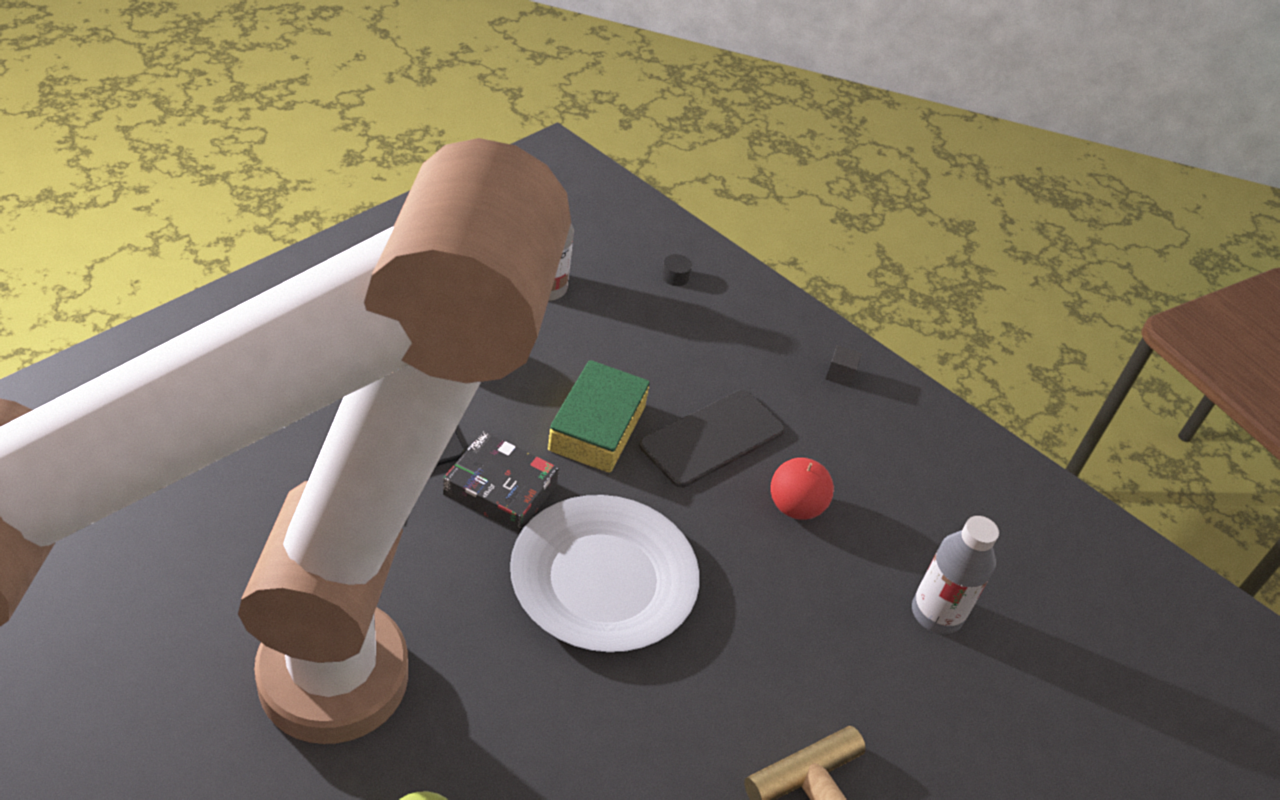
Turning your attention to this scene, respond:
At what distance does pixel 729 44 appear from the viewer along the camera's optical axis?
344.8 cm

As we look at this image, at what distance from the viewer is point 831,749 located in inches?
41.69

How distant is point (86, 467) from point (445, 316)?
0.730 feet

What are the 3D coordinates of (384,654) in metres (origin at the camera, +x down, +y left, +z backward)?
(0.219, 0.220, -1.057)

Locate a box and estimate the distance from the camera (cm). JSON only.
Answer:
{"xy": [500, 481], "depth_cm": 121.4}

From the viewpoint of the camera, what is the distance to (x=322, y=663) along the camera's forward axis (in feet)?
3.233

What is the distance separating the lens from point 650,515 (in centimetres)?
122.4

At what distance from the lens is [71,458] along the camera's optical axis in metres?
0.690

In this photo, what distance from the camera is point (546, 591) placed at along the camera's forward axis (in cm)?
115.6

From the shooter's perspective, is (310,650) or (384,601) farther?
(384,601)

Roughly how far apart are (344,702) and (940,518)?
637mm

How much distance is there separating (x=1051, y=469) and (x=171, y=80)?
246.5 cm

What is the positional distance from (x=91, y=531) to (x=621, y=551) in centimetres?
49.8

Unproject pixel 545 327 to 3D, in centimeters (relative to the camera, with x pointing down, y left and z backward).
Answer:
(-8.4, 10.9, -141.4)

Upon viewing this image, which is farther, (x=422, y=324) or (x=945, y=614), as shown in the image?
(x=945, y=614)

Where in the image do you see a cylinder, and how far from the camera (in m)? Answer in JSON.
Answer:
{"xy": [676, 270], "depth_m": 1.481}

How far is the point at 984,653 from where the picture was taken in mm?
1181

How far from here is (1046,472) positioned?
1358mm

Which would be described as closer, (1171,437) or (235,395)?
(235,395)
